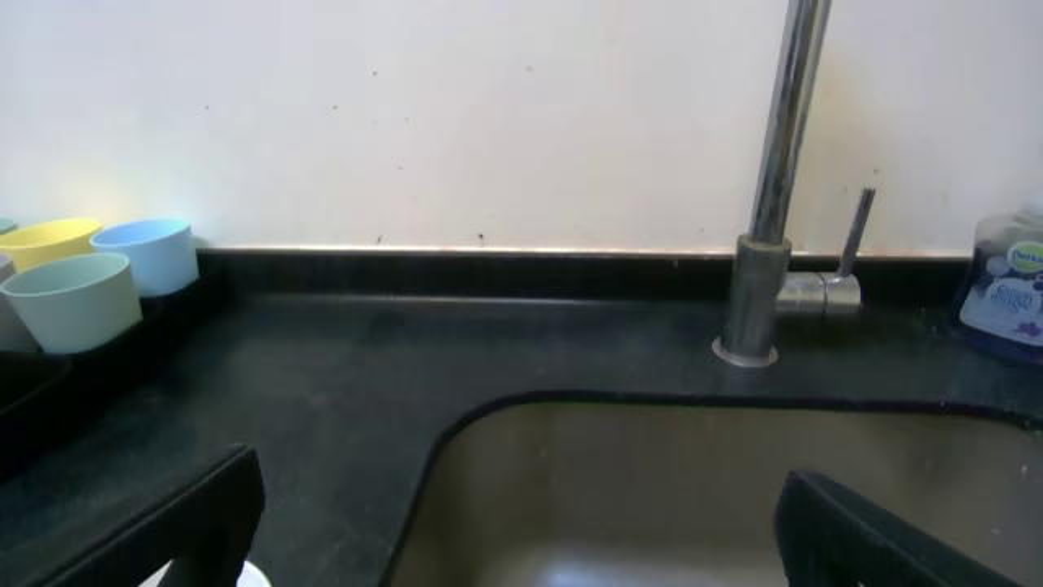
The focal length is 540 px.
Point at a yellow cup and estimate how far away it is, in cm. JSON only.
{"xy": [41, 243], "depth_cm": 48.4}
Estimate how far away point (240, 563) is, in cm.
9.0
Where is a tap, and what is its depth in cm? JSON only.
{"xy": [770, 291], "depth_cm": 37.7}
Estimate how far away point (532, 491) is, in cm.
31.5
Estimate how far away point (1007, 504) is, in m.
0.29
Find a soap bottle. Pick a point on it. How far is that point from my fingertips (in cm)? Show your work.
Where the fingertips would meet: at (520, 488), depth: about 9.7 cm
Soap bottle: at (998, 308), depth: about 41.4 cm
Ahead = object depth - fingertip depth = 41.4 - 9.7 = 31.7 cm
Right of the fingertips: about 37.4 cm
Down from the fingertips: about -2.7 cm
Distance = sqrt(ahead^2 + right^2 + down^2) = sqrt(31.7^2 + 37.4^2 + (-2.7)^2) = 49.1 cm
